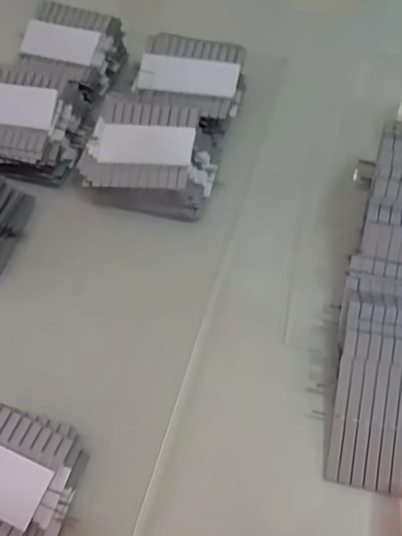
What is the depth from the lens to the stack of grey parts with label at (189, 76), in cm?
45.3
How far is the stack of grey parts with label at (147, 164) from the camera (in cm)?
41.3
